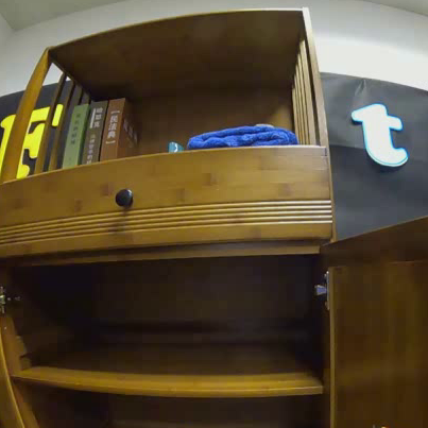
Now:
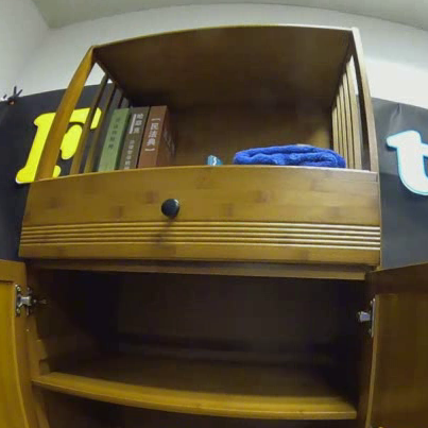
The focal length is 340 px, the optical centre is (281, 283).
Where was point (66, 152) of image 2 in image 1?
[32, 151]
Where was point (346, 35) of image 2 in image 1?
[297, 16]
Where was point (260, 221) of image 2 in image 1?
[212, 203]
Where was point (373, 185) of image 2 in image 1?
[322, 159]
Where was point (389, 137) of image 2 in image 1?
[353, 112]
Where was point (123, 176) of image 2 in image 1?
[79, 172]
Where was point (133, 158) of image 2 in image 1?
[95, 152]
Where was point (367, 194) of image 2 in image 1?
[317, 169]
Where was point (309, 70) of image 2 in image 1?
[264, 52]
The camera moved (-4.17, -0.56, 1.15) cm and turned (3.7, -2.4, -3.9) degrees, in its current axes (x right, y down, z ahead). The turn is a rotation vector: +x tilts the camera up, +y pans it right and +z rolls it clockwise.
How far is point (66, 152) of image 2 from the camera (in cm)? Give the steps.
Same point in image 1: (32, 151)
Lens distortion: too large to triangulate
Depth by eye ≈ 84.8 cm
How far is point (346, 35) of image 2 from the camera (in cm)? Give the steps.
Same point in image 1: (297, 16)
Lens distortion: too large to triangulate
Depth by eye ≈ 54.5 cm
